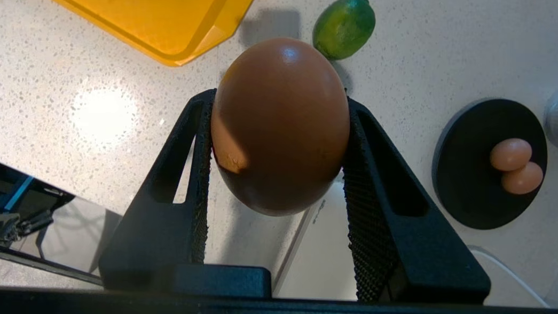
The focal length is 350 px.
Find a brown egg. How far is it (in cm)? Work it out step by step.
Pixel: (511, 152)
Opposite edges: (511, 139), (511, 170)
Size in the image = 170 − 139 = 31 px
Physical size ≈ 4.6 cm
Depth = focal length × physical size ÷ size in the image = 350 × 4.6 ÷ 31 = 51.9 cm
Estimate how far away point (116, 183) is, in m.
0.425
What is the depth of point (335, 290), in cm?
46.4
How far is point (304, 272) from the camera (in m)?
0.466
